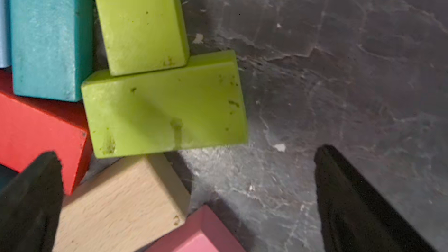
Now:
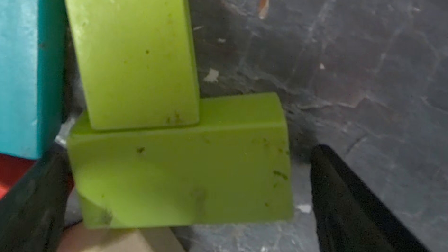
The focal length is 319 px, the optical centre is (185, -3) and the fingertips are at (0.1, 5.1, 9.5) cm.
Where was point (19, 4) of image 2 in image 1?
out of view
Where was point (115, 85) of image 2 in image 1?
[126, 39]
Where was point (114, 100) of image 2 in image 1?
[126, 50]
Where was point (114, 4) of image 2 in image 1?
out of view
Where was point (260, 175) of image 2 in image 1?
[219, 105]
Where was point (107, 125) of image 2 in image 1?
[122, 70]
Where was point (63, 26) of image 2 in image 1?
[91, 1]
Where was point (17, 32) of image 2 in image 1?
[61, 6]
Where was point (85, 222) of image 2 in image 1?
[95, 152]
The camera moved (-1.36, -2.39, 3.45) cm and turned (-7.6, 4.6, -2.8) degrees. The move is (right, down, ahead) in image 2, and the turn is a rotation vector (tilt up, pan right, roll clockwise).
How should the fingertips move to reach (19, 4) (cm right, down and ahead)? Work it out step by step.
Same point in image 1: out of view, so can't triangulate
Estimated depth ≈ 8.1 cm
Right of the camera = (x - centre x) × depth / focal length = (19 - 185) × 8.1 / 319 = -4.2 cm
Down from the camera = (y - centre y) × depth / focal length = (4 - (-3)) × 8.1 / 319 = 0.2 cm
Offset = (right, down, depth) - fingertips = (-4.2, 0.2, 8.1) - (0.1, 5.1, 9.5) = (-4.3, -4.9, -1.4) cm
Would the fingertips close on that exact spot? no
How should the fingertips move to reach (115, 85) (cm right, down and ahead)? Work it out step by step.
Same point in image 1: (126, 39)
Lens distortion: small
With the camera's turn undone = (126, 39) rotated by (7.6, -4.6, 2.8) degrees = (99, -7)
Parallax in y = -7 - 85 = -92 px
Pixels from centre = -7 - (-3) = -4 px
Depth = (focal length × move down - pixels from centre × move ahead) / parallax = (319 × (-2.39) - (-4) × 3.45) / (-92) = (-762.41 - (-13.8)) / (-92) = -748.61 / (-92) = 8.1 cm
Right of the camera = (x - centre x) × depth / focal length = (115 - 185) × 8.1 / 319 = -1.8 cm
Down from the camera = (y - centre y) × depth / focal length = (85 - (-3)) × 8.1 / 319 = 2.2 cm
Offset = (right, down, depth) - fingertips = (-1.8, 2.2, 8.1) - (0.1, 5.1, 9.5) = (-1.9, -2.9, -1.4) cm
Would the fingertips close on that exact spot? no
